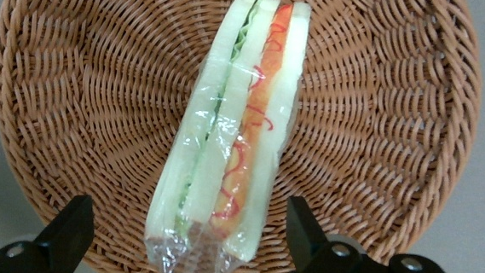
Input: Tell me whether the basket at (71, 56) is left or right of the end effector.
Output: Left!
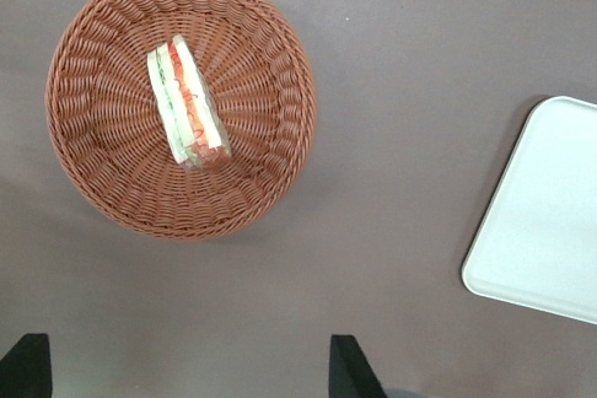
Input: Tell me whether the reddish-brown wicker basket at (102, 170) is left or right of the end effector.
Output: Left!
